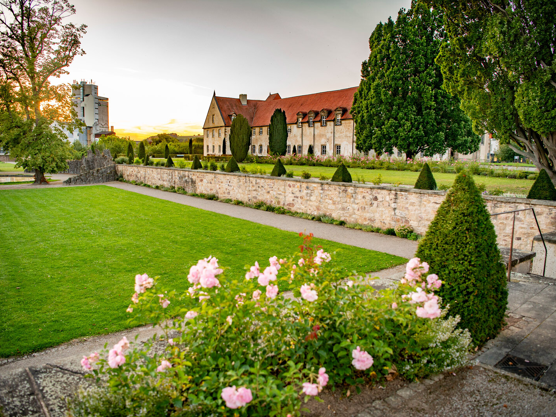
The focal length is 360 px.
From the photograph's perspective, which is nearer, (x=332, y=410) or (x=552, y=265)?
(x=332, y=410)

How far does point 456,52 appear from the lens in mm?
13777

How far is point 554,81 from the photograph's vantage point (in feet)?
38.1

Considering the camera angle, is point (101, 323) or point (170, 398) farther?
point (101, 323)

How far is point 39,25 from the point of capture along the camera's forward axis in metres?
23.0

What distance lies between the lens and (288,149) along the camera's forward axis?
4443 cm

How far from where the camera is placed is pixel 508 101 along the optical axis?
1283cm

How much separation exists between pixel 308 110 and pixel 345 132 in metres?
6.63

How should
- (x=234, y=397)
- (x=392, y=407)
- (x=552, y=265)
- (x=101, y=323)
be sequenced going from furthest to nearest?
(x=552, y=265), (x=101, y=323), (x=392, y=407), (x=234, y=397)

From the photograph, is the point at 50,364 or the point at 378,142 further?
the point at 378,142

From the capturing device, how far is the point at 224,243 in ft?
31.3

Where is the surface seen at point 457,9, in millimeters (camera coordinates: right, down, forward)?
(6789, -7514, 13550)

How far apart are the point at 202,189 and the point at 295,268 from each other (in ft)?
55.4

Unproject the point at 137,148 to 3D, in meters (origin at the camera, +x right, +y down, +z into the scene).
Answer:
(-20.47, -8.72, 51.71)

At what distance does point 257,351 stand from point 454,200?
281cm

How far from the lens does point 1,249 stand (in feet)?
28.5

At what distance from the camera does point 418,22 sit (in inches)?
981

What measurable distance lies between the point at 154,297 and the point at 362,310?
174cm

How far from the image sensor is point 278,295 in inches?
133

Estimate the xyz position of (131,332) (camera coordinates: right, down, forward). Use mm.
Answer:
(-1999, 1694, 4846)

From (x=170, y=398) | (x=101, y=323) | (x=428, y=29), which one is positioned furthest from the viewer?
(x=428, y=29)

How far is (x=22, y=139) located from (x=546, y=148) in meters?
28.7

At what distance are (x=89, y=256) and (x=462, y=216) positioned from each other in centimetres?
776
